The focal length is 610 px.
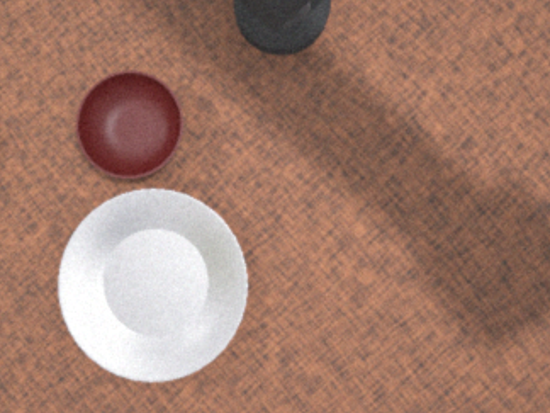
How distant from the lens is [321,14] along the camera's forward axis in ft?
2.339

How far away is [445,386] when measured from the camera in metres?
0.742

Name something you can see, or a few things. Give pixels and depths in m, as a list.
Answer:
- bowl (129, 124): 0.736 m
- plate (153, 284): 0.733 m

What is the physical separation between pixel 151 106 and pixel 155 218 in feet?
0.456

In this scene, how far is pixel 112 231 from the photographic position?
28.65 inches

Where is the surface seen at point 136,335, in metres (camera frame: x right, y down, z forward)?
(-0.168, 0.156, 0.730)

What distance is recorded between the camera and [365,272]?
2.437 feet

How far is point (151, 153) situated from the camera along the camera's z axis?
2.408 feet

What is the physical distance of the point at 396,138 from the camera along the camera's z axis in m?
0.747

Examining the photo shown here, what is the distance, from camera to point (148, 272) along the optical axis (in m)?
0.733

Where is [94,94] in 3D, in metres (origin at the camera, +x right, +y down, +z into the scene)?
(-0.217, -0.134, 0.707)

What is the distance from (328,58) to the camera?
29.42 inches
